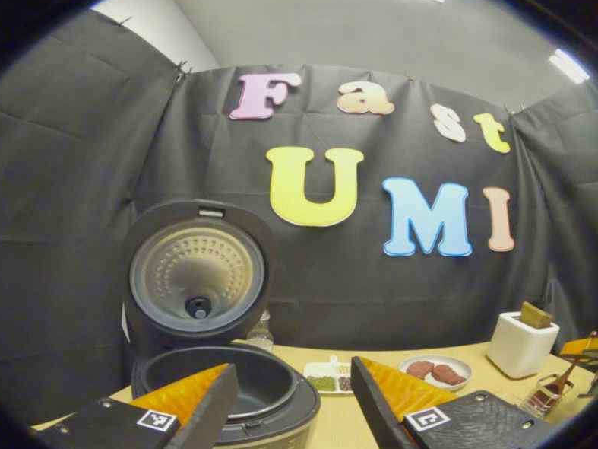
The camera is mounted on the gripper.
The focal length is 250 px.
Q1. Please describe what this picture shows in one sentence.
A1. A two-fingered gripper faces an open rice cooker on a wooden table with a toaster and dishes of food, in front of a black curtain bearing colourful letters that spell "Fast UMI".

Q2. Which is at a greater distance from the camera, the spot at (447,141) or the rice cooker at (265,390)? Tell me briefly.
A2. The spot at (447,141) lies farther out.

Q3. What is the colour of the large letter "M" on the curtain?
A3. Blue

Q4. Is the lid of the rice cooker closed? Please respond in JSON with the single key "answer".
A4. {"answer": "no"}

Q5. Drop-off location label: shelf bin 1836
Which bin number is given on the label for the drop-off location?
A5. Bin 1836

